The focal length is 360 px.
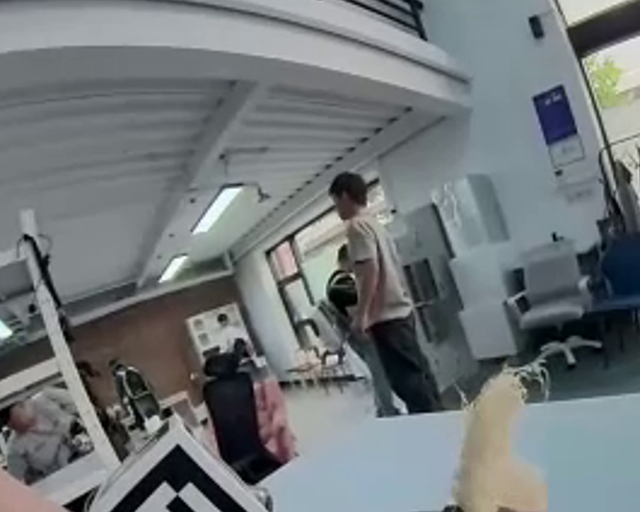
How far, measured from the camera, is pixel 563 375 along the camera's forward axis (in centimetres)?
193.5

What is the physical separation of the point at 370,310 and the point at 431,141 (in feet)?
7.936

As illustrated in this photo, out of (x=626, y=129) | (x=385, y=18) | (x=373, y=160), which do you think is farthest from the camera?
(x=373, y=160)

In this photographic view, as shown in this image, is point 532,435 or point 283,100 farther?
point 283,100

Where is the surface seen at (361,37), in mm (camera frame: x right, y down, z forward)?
(192, -1588, 2608)

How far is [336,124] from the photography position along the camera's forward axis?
372.8 centimetres

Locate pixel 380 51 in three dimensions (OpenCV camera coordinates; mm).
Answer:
(359, -1576, 2751)

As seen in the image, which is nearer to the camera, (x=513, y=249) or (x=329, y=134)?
(x=513, y=249)

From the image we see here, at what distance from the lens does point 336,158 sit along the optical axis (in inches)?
178.70

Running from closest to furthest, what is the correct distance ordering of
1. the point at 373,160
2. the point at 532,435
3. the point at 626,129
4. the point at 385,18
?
the point at 532,435
the point at 626,129
the point at 385,18
the point at 373,160

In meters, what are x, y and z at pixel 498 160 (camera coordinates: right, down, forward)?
(1.564, -0.948, 3.106)

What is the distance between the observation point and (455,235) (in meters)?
3.259

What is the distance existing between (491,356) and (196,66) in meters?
3.059

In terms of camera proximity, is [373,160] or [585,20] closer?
[585,20]

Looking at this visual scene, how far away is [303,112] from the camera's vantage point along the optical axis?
3.355 meters

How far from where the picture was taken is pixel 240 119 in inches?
111.39

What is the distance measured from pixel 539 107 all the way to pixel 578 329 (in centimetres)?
199.5

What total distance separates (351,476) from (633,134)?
135.41 inches

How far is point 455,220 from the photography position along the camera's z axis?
323.7cm

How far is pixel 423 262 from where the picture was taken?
3386 millimetres

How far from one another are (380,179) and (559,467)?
4.138 m

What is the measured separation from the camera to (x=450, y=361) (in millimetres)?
3293

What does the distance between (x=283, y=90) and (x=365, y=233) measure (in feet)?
5.166
